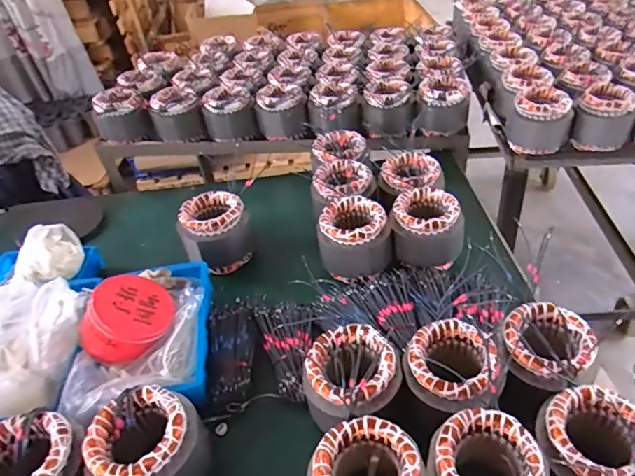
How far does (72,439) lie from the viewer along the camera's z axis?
70.8 cm

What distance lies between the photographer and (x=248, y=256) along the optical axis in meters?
1.097

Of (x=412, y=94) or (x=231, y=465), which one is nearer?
(x=231, y=465)

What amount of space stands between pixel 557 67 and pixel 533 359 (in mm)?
1007

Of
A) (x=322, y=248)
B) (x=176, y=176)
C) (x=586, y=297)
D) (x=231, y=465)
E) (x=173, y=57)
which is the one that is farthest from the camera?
(x=176, y=176)

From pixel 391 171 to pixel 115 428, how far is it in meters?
0.751

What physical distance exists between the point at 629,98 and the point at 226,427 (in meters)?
1.149

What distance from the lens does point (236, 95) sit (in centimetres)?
137.2

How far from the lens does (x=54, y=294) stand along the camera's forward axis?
86.2 cm

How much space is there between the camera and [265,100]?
53.20 inches

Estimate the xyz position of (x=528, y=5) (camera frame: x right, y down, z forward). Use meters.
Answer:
(0.807, -0.889, 1.773)

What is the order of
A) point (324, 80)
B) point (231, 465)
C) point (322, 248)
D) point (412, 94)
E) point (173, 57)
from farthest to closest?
point (173, 57)
point (324, 80)
point (412, 94)
point (322, 248)
point (231, 465)

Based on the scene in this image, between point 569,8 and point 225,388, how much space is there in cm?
179.2

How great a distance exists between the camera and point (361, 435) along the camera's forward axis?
647 millimetres

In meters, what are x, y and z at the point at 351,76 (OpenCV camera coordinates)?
(0.105, -0.488, 1.446)

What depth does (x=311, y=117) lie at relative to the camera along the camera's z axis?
142.0 centimetres

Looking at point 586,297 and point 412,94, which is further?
point 586,297

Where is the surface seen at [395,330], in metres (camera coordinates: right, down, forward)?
(0.142, 0.167, 0.854)

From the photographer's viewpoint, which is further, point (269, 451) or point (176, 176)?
point (176, 176)

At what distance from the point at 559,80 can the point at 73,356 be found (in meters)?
1.317

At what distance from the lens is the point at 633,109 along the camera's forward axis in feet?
3.690

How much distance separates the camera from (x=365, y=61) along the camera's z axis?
153.0 centimetres

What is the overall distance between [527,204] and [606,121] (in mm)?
1509
